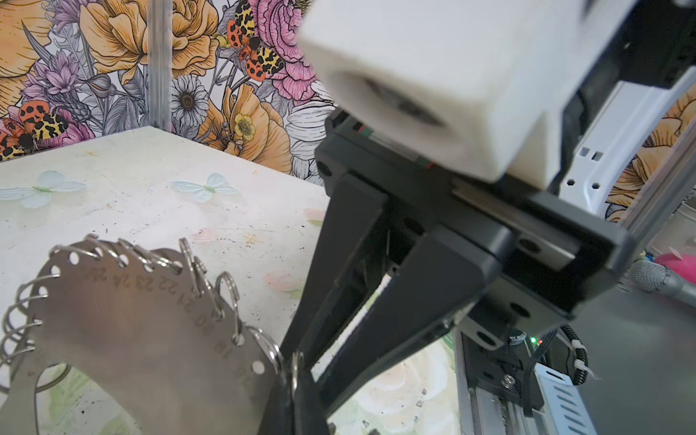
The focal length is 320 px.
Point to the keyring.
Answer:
[295,375]

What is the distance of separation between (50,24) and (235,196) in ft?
1.398

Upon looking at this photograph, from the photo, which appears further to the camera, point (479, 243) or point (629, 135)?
point (629, 135)

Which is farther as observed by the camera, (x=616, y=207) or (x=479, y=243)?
(x=616, y=207)

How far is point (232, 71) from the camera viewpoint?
0.704m

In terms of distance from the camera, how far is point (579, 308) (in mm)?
110

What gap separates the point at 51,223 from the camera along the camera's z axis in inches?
14.11

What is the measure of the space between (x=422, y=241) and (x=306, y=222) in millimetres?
447

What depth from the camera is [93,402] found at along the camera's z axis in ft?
0.734

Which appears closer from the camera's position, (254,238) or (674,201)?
(254,238)

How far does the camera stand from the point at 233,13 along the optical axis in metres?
0.654

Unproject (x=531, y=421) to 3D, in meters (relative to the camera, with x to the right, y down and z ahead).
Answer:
(0.169, 0.181, 0.347)

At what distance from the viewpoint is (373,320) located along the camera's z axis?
0.100m

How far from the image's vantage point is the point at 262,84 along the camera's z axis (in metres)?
0.703

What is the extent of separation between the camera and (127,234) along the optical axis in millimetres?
386

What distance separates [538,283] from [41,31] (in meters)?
0.748

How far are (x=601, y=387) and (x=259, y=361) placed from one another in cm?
46.1

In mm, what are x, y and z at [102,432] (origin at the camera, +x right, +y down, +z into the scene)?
(-178, 146, 212)
